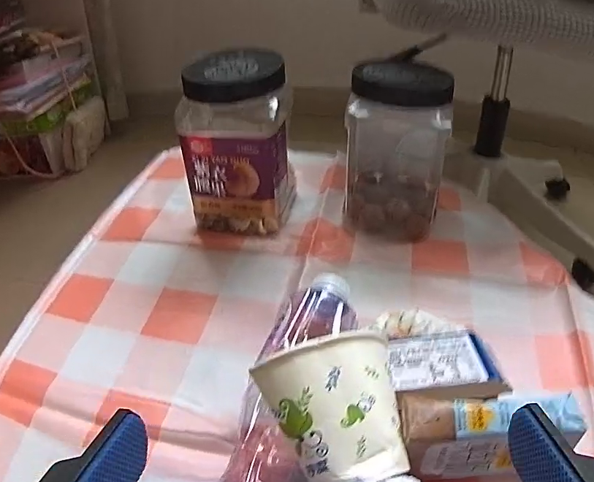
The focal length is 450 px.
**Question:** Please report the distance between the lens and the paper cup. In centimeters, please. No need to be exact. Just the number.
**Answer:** 22

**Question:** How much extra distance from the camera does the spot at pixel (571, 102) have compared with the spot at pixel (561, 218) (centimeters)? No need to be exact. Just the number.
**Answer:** 39

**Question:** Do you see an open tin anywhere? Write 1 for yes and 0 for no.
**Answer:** 0

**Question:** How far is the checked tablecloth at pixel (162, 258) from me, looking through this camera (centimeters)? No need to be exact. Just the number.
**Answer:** 44

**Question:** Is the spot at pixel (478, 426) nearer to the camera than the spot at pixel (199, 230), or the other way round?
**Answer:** spot at pixel (478, 426)

